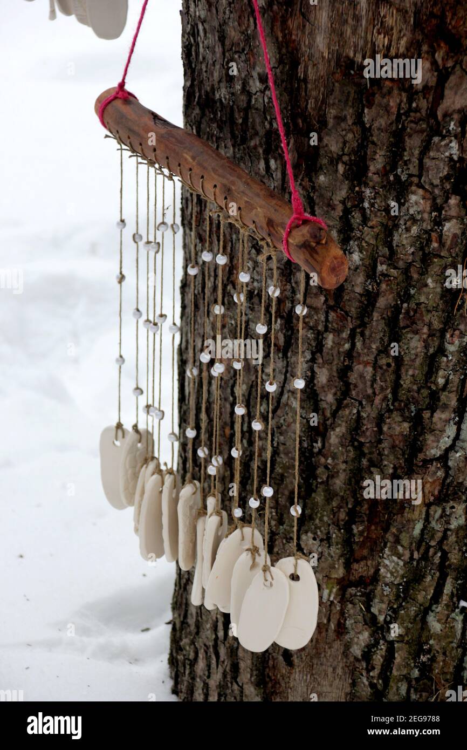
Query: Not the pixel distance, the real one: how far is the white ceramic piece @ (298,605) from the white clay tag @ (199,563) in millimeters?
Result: 100mm
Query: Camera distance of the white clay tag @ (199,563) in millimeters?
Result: 1040mm
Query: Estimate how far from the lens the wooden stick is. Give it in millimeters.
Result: 952mm
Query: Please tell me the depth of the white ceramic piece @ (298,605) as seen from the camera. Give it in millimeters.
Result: 984mm
